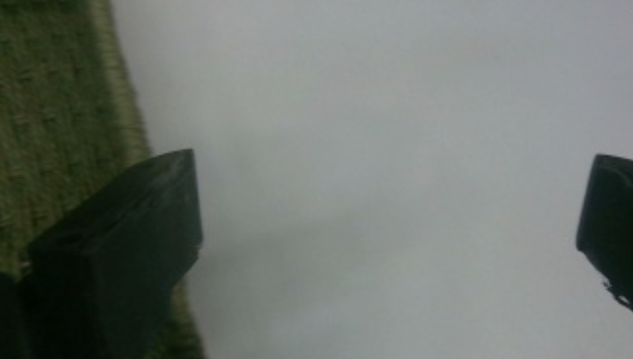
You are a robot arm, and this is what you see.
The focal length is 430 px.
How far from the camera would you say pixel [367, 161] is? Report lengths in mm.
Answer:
289 mm
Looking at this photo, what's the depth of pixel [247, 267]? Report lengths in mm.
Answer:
240 mm
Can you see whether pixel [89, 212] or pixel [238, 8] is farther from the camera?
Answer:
Pixel [238, 8]
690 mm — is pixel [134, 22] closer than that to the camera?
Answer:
Yep
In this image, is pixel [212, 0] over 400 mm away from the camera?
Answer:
Nope
